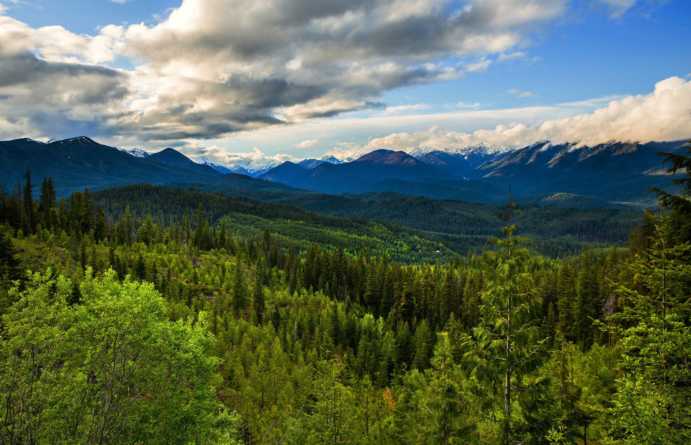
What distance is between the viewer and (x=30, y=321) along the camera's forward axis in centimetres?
1341

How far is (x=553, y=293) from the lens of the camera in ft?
252

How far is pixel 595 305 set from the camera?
64562 mm

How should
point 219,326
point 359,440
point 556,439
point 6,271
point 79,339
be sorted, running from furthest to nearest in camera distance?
point 219,326
point 6,271
point 359,440
point 79,339
point 556,439

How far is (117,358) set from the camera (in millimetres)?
13570

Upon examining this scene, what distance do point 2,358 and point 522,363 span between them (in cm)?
1985

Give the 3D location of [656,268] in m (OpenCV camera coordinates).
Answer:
(14.72, 2.16, 16.31)

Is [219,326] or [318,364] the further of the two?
[219,326]

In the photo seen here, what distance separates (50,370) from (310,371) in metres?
34.2

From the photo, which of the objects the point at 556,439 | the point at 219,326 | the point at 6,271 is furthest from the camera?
the point at 219,326

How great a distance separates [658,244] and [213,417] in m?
24.5

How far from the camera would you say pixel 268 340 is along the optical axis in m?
59.2

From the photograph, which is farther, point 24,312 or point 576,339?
point 576,339

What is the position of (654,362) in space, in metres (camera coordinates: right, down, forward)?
(12.95, 5.86, 14.46)

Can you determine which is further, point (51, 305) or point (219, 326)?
point (219, 326)

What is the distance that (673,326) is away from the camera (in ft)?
48.8

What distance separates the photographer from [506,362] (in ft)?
43.3

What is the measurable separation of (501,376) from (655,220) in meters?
14.7

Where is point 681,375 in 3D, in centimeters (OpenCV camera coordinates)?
(1316, 598, 1348)

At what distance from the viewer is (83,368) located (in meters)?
16.2

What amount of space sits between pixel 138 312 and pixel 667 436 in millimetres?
21400

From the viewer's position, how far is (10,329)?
1192 centimetres

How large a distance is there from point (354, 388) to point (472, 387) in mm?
29253
